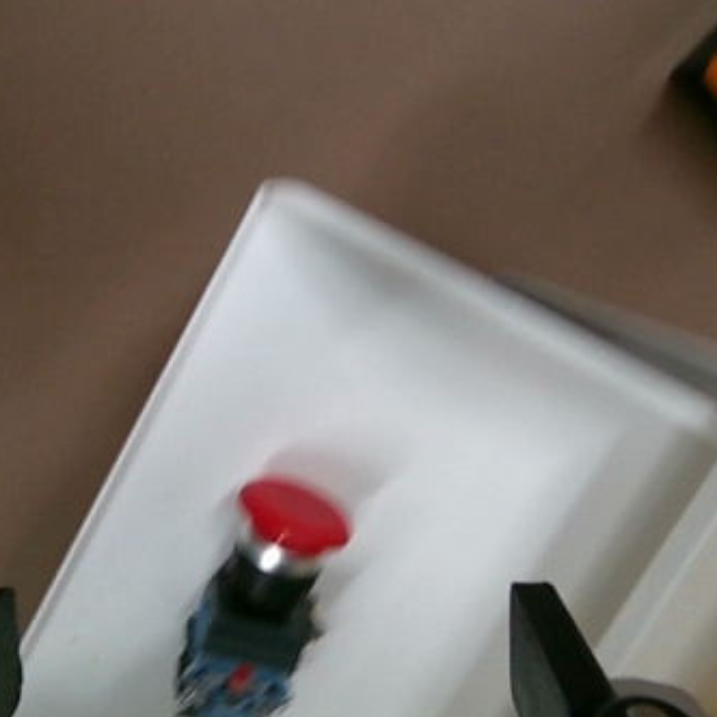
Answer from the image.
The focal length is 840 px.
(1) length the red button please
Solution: 1.5 inches
